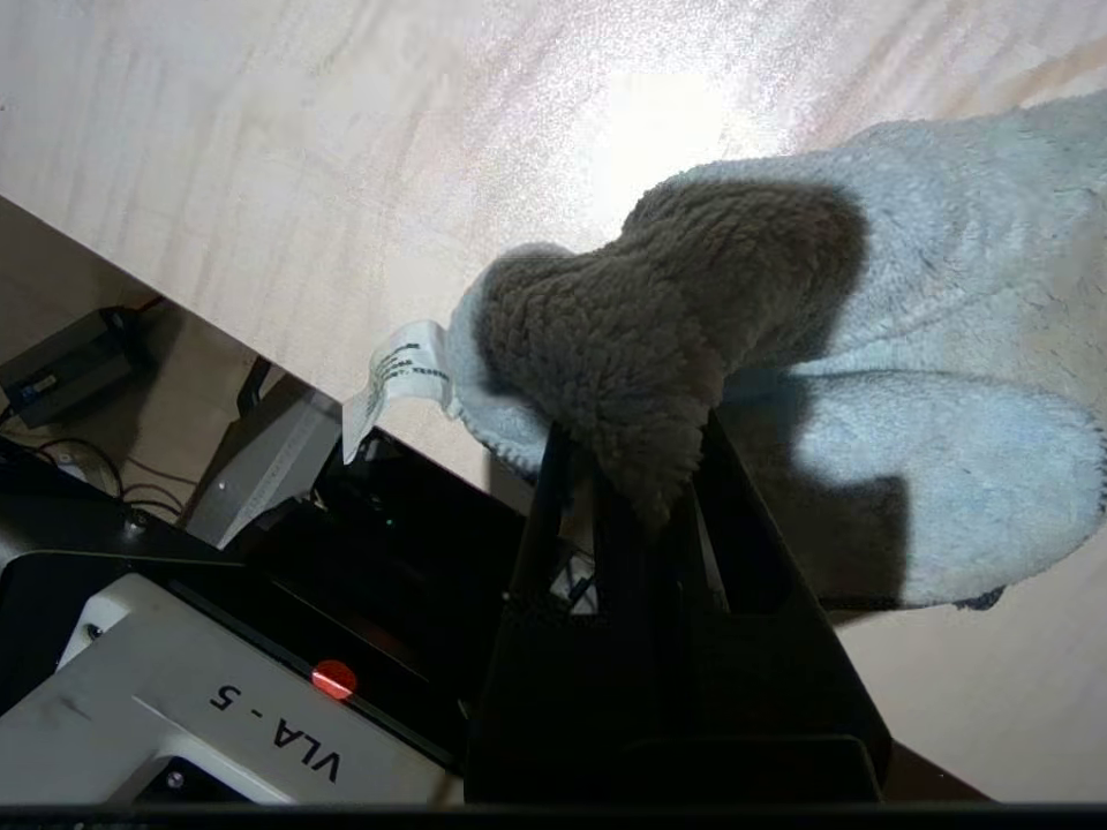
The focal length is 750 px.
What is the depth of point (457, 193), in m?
0.236
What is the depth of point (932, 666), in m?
0.253
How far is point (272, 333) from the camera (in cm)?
25.1
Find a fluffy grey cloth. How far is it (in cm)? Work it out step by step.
Position in the image: (966, 303)
Edges: (831, 149), (928, 603)
Apparent span = √((928 − 831)² + (603 − 149)²) = 464 px
Physical span ≈ 11.9 cm
Distance = focal length × physical span / apparent span = 750 × 11.9 / 464 = 19.2 cm
